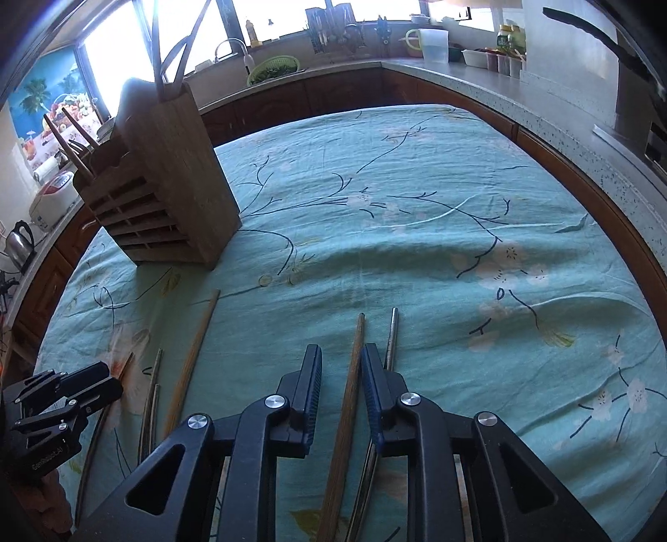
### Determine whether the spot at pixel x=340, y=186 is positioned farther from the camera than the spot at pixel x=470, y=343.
Yes

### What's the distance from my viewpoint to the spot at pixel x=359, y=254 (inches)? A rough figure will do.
6 inches

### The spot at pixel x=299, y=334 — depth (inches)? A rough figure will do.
5 inches

